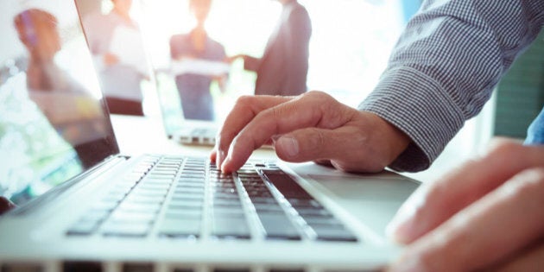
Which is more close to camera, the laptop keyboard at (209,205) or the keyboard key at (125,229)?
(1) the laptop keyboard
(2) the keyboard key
2

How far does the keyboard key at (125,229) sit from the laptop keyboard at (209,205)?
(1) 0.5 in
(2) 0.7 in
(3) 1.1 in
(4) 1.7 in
4

